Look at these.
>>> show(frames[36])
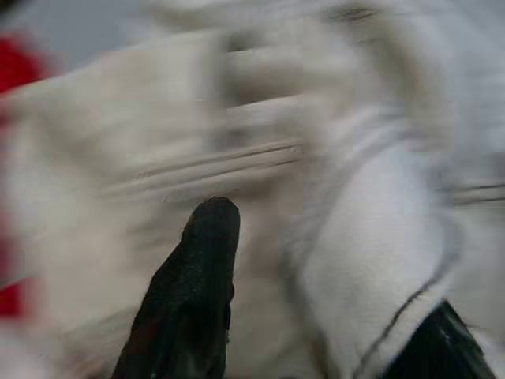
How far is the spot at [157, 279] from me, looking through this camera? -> The depth is 7.1cm.
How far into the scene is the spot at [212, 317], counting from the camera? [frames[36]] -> About 6.4cm from the camera.
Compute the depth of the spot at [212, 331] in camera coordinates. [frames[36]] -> 6.4cm.
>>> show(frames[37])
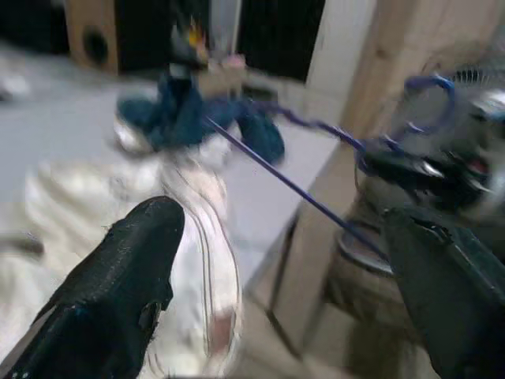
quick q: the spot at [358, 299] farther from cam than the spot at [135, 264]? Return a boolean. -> true
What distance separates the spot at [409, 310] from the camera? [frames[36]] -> Somewhere near 6.1cm.
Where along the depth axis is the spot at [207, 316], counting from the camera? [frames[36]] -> Close to 6.3cm.
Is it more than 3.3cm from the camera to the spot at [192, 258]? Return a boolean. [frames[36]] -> true
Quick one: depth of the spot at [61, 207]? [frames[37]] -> Close to 36.7cm.
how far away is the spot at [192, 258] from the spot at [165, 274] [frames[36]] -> Looks like 0.7cm.
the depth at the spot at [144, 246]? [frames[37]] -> Around 7.4cm.
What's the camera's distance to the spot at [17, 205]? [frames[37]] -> 36.2cm, roughly.
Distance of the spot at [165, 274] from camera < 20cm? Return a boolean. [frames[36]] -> true
